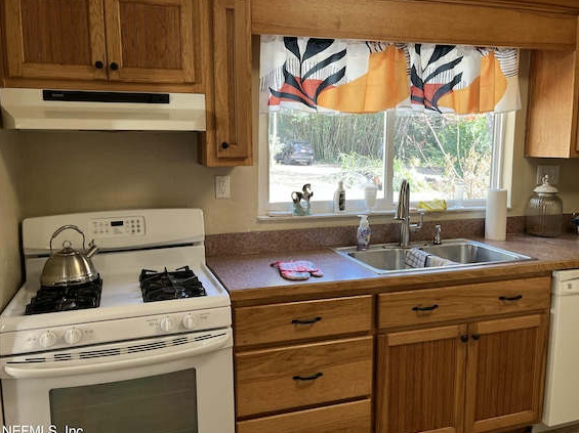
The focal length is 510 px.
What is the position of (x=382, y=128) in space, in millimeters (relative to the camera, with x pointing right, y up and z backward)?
(499, 471, -2726)

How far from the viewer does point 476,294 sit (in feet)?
7.21

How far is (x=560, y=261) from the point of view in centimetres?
230

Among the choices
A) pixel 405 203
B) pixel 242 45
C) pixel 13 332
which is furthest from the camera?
pixel 405 203

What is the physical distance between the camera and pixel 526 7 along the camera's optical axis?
2459mm

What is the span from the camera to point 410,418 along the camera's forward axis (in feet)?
7.24

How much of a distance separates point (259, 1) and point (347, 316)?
1332 millimetres

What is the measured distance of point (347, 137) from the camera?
8.79ft

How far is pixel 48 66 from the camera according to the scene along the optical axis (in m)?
1.85

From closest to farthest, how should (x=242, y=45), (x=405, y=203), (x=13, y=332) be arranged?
(x=13, y=332)
(x=242, y=45)
(x=405, y=203)

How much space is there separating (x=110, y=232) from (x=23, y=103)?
63 centimetres

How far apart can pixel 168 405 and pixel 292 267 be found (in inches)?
27.8

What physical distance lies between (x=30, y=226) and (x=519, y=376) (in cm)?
223

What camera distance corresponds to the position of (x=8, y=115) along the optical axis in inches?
70.2

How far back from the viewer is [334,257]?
7.88 feet

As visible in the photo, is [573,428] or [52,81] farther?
[573,428]

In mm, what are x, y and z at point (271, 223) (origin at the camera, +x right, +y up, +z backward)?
(-92, -35, -2539)

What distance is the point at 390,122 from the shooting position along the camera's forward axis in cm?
271

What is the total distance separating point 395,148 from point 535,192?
33.9 inches

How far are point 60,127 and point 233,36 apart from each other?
2.48 ft

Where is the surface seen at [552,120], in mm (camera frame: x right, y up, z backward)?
(1418, 519, -2755)

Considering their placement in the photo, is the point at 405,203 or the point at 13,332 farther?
the point at 405,203
